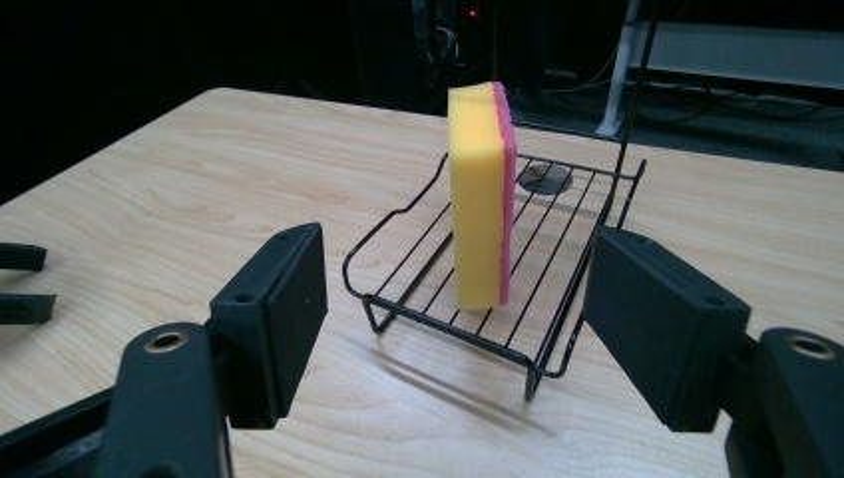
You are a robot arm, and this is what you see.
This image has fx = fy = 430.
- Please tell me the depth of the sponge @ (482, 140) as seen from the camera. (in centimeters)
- around 19.1 centimeters
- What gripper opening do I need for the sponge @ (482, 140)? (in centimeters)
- around 2.8 centimeters
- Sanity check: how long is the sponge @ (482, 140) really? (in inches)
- around 4.9 inches
